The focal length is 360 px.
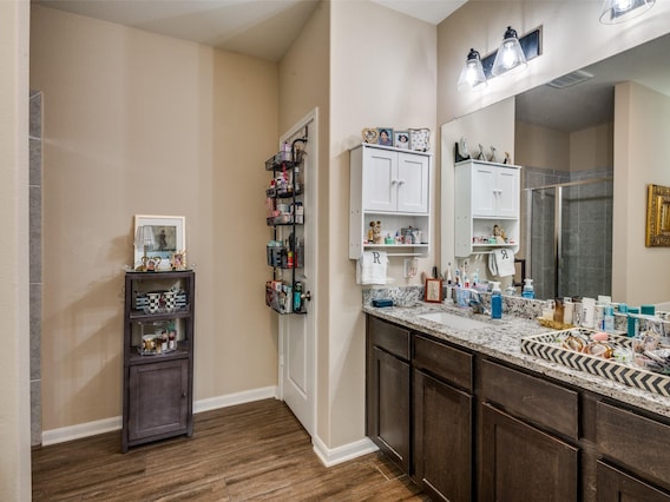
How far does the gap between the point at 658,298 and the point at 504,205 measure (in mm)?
924

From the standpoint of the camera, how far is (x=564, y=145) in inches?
73.1

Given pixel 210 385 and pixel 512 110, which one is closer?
pixel 512 110

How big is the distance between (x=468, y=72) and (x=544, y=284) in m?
1.40

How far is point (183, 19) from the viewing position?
8.45 ft

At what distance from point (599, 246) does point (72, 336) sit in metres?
3.32

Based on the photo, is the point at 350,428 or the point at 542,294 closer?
the point at 542,294

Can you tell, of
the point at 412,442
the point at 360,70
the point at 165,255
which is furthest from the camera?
the point at 165,255

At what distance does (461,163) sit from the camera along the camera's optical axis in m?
2.49

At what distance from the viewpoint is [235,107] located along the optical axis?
9.99 ft

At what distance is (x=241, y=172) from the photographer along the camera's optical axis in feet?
10.1

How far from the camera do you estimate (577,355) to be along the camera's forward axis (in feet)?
3.98

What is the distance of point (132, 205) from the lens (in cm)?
272

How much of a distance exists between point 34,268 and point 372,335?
2.30 m

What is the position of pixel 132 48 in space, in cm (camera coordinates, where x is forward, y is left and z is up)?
(270, 151, 151)

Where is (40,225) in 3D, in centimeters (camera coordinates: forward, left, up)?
(246, 198, 17)

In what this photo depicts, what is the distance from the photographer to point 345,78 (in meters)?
2.29

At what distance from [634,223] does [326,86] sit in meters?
1.82

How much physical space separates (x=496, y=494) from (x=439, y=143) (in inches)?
84.7

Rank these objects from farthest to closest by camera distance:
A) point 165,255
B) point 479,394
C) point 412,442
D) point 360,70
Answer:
point 165,255 → point 360,70 → point 412,442 → point 479,394

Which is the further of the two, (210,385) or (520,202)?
(210,385)

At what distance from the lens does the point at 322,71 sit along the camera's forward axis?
2.35 metres

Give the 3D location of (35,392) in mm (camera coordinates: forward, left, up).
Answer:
(2459, 2017, -960)
